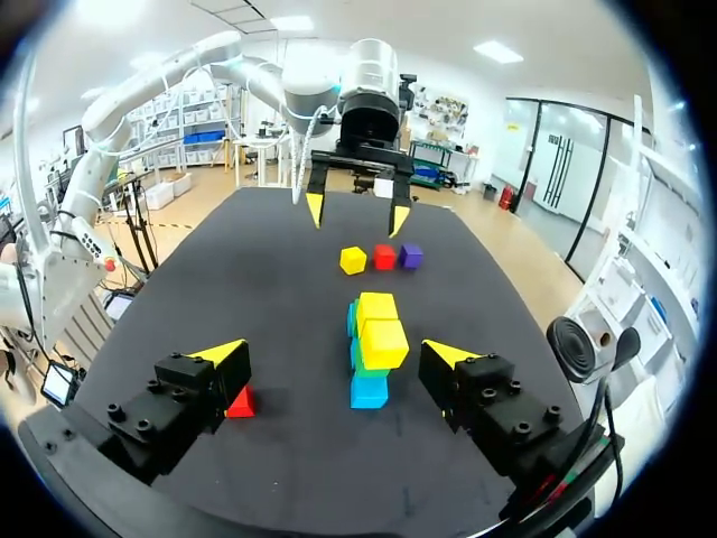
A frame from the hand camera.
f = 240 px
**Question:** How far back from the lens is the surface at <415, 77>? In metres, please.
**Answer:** 1.756 metres.

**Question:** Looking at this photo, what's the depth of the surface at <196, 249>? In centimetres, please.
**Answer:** It's roughly 38.2 centimetres from the lens.

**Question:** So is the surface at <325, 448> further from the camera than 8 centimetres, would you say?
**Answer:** yes

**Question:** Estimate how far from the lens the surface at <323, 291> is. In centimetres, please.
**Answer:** The depth is 33.4 centimetres.

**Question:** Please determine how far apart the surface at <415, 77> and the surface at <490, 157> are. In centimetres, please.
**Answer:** It comes to 291.4 centimetres.

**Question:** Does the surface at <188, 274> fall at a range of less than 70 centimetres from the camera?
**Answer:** yes

